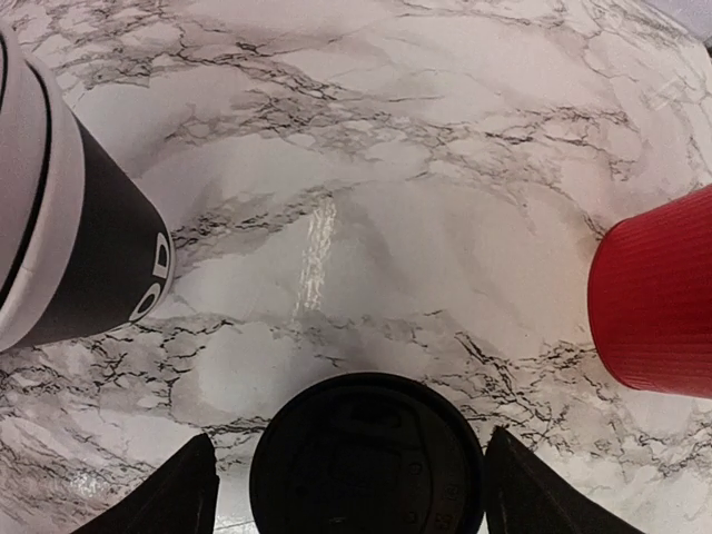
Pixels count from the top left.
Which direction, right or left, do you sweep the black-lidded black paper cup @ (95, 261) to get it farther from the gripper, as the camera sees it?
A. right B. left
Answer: B.
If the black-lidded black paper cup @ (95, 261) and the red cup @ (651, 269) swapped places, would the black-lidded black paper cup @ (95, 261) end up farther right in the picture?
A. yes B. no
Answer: A.
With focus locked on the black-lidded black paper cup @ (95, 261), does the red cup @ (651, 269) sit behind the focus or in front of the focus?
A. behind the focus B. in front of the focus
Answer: A.
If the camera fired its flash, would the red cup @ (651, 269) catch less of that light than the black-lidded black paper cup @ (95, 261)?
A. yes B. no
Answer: A.
